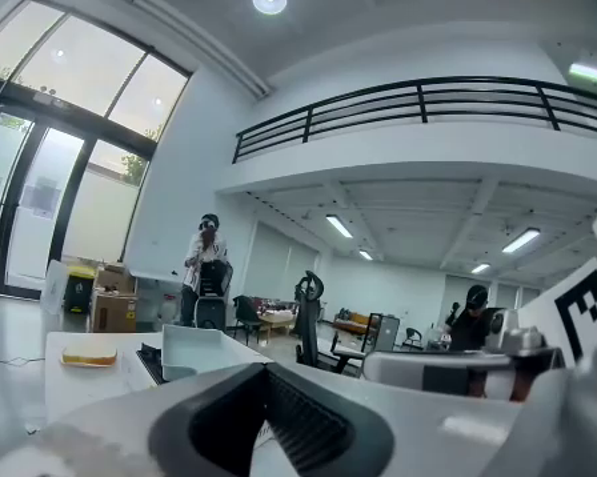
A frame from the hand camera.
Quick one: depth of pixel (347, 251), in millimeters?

6010

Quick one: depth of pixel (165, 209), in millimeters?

2637

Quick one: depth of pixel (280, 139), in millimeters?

3152

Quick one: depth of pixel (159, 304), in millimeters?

2230

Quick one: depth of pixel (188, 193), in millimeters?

2952

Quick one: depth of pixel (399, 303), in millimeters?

5220

